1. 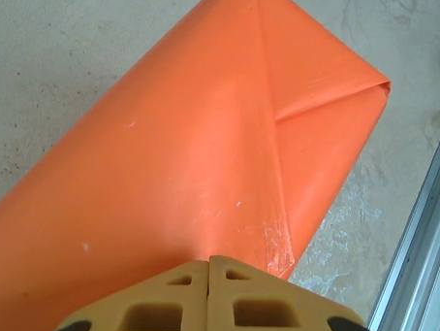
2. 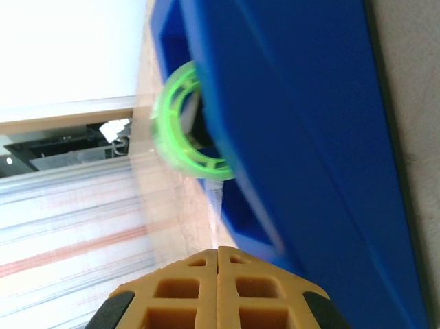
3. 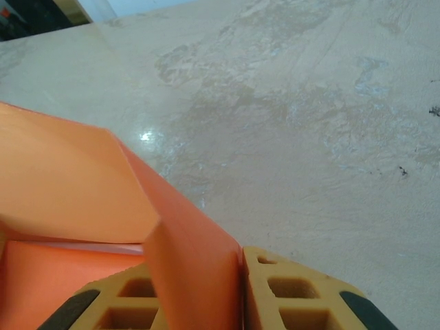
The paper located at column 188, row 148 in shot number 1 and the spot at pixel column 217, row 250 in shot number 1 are 27 mm apart.
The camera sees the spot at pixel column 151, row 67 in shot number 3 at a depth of 406 mm.
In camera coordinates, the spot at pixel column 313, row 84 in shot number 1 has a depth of 114 mm.
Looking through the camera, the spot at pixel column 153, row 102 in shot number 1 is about 95 mm away.
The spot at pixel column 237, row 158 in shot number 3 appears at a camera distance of 287 mm.
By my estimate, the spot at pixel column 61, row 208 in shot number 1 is 84 mm from the camera.
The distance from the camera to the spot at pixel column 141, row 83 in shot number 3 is 395 mm.
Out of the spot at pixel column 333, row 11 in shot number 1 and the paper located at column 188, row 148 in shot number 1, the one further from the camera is the spot at pixel column 333, row 11 in shot number 1.
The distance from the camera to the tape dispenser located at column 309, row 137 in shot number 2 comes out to 81 mm.
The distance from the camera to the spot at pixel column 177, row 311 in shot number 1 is 73 mm.
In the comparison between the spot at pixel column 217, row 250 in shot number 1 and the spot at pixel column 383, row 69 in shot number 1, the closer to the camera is the spot at pixel column 217, row 250 in shot number 1.
